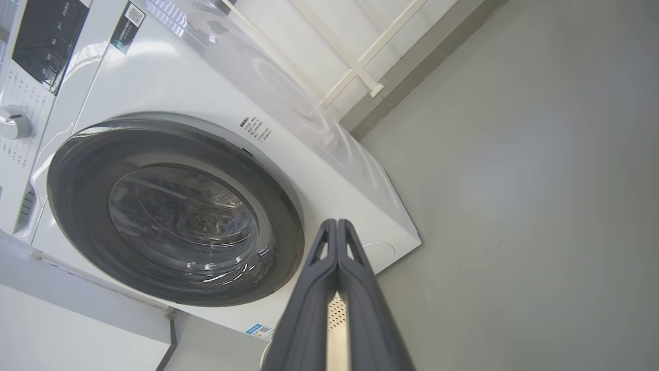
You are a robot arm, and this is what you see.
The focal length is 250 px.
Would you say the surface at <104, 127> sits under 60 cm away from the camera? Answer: Yes.
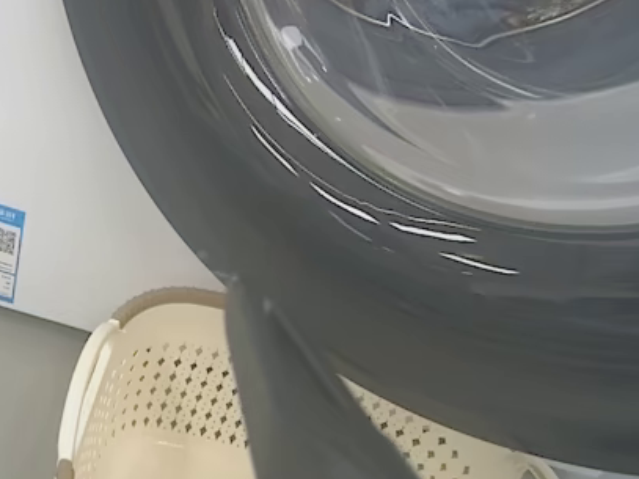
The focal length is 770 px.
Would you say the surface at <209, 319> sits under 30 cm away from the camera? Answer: No.
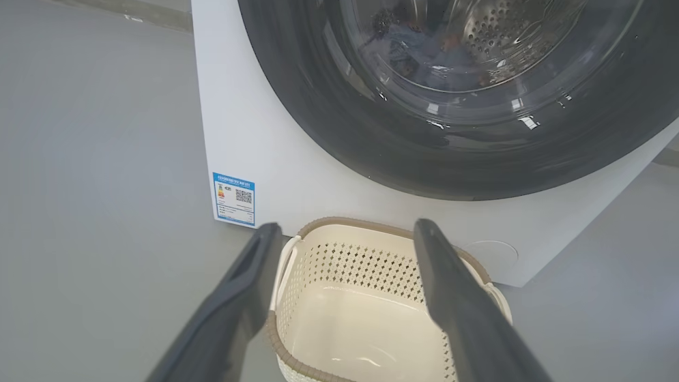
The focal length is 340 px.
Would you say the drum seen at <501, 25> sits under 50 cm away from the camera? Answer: Yes.
